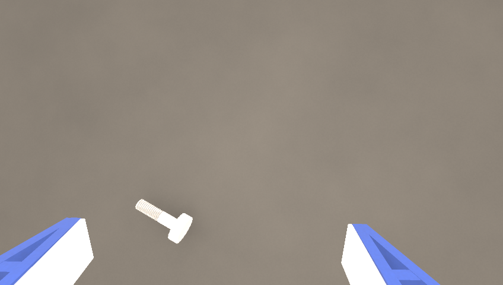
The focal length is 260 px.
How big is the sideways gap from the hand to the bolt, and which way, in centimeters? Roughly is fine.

3cm to the left.

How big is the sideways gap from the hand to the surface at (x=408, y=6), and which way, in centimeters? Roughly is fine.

10cm to the right.

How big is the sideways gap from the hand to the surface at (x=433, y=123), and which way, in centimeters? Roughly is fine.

11cm to the right.

